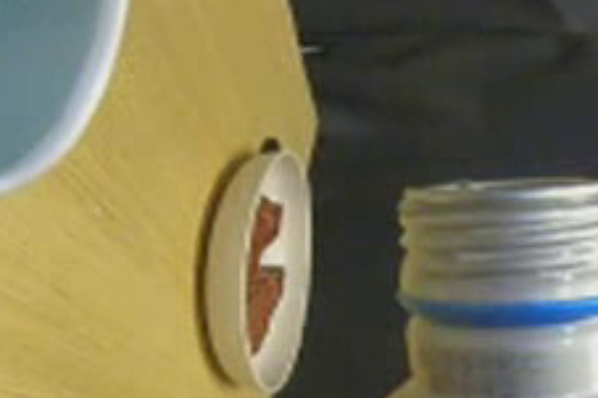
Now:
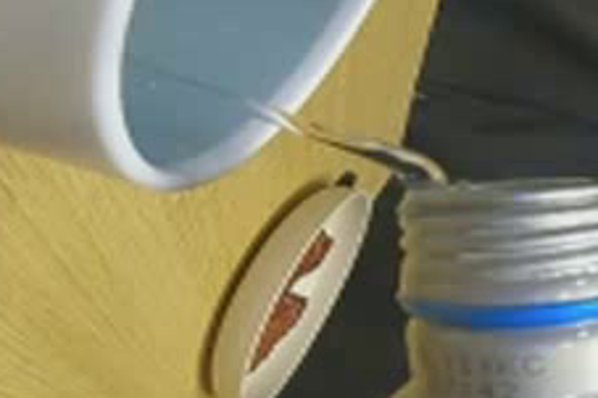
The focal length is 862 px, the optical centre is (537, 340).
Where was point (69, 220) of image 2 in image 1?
[1, 259]
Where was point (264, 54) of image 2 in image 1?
[46, 49]
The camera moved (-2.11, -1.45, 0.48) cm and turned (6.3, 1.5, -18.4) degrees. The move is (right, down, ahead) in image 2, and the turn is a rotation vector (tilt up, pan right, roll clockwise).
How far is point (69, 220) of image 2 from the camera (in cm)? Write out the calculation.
Same point in image 1: (1, 259)
Lens distortion: too large to triangulate
Estimated depth ~ 25.8 cm
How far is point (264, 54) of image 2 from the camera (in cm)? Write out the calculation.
Same point in image 1: (46, 49)
Lens distortion: too large to triangulate
Estimated depth ~ 10.4 cm
